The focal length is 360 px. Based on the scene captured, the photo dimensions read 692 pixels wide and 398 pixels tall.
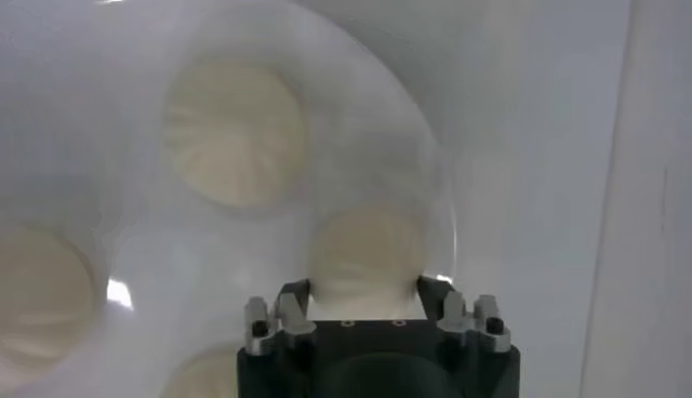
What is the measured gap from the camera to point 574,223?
32.5 cm

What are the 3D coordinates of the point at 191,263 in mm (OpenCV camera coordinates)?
(-96, 36, 216)

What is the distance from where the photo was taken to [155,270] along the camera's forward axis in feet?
0.689

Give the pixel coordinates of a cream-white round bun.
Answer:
(364,254)

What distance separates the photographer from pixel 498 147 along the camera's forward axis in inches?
11.38

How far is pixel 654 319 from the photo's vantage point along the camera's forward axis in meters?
0.348

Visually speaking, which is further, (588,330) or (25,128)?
(588,330)

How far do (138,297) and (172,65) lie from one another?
13.5 cm

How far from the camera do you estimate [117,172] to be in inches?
7.84

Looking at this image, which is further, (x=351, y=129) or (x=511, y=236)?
(x=511, y=236)

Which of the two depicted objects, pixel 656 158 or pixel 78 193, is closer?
pixel 78 193

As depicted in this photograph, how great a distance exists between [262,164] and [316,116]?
5.3cm

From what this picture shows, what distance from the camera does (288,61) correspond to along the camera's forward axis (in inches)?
8.46

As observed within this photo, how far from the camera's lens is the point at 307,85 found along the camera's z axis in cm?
22.7

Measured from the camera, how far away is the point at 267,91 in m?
0.211

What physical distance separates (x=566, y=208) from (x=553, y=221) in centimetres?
1.8

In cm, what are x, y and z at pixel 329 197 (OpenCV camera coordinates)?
(-1.4, -0.4, 25.0)

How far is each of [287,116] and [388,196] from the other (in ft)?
0.290
